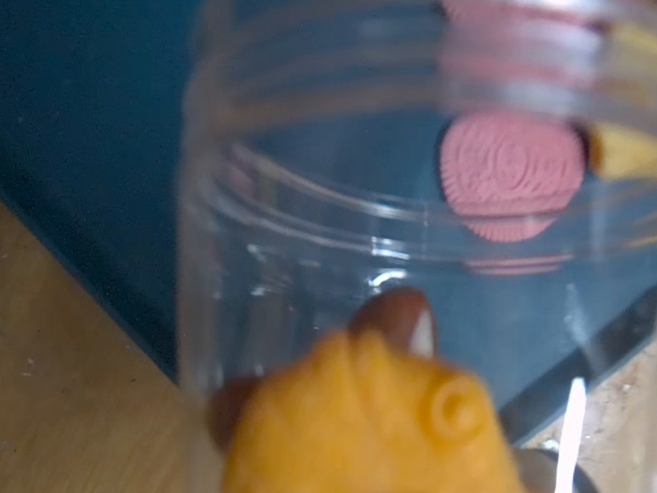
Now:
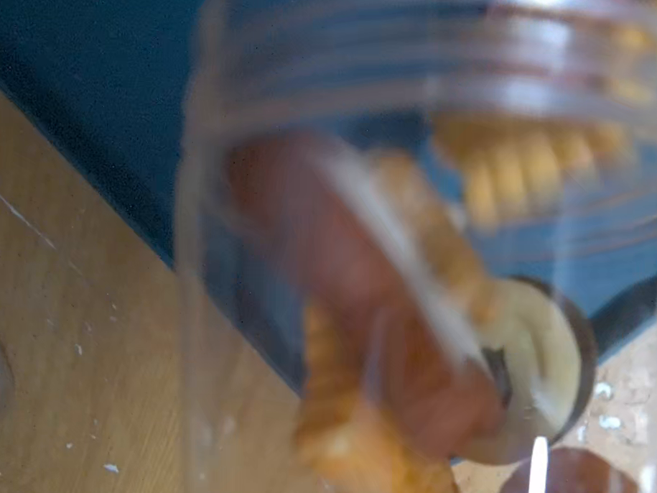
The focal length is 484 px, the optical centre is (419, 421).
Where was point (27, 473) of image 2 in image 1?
out of view
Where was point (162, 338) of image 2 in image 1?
[88, 397]
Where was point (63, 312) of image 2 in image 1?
out of view
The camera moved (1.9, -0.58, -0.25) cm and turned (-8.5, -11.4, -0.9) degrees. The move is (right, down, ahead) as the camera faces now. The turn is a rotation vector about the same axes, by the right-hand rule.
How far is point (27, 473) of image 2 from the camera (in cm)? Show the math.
Match in image 1: out of view, so can't triangulate
Depth ≈ 22.5 cm
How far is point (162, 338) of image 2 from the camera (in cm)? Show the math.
Match in image 1: (88, 397)
Lens distortion: small
With the camera's turn undone = (88, 397) rotated by (8.5, 11.4, 0.9) degrees = (210, 326)
Disparity in x = 210 - 162 = 48 px
Pixels from centre = 210 - 419 = -209 px
Depth = (focal length × move right - pixels from centre × move ahead) / disparity = (484 × 1.9 - (-209) × (-0.25)) / 48 = (919.6 - 52.25) / 48 = 867.35 / 48 = 18.1 cm
